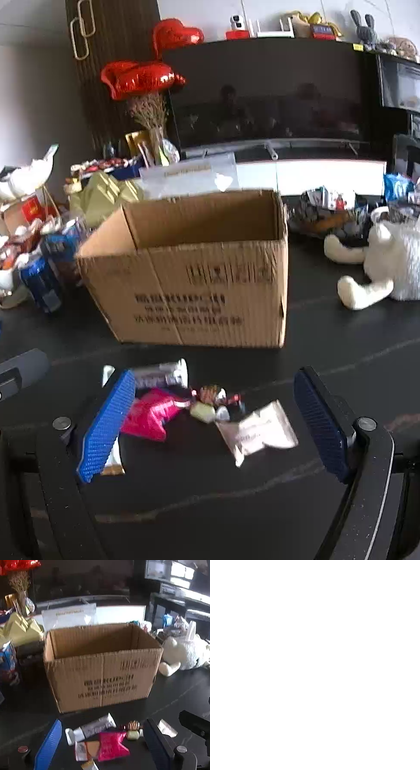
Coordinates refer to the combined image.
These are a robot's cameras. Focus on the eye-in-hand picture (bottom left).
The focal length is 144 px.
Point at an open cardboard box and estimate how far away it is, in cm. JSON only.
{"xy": [101, 670], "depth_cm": 26.3}
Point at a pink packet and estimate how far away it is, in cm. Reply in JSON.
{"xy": [112, 746], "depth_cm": 23.8}
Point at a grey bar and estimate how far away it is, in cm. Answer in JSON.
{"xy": [91, 729], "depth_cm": 28.4}
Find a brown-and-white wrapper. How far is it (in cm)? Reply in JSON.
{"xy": [86, 750], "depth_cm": 25.5}
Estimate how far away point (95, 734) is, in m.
0.287
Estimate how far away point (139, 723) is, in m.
0.311
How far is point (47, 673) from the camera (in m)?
0.240
